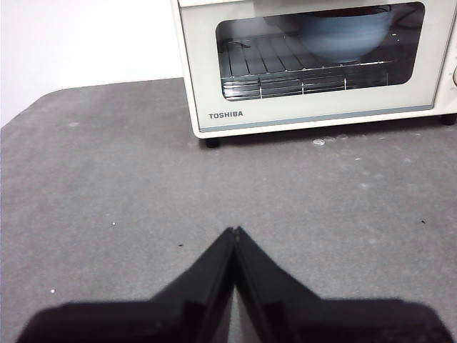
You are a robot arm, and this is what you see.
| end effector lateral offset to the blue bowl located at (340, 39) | 12 cm to the right |
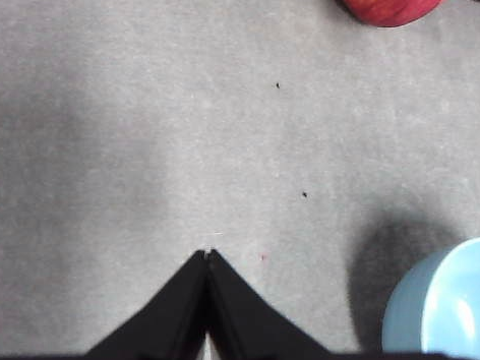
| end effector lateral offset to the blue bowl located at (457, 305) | 17 cm to the right |
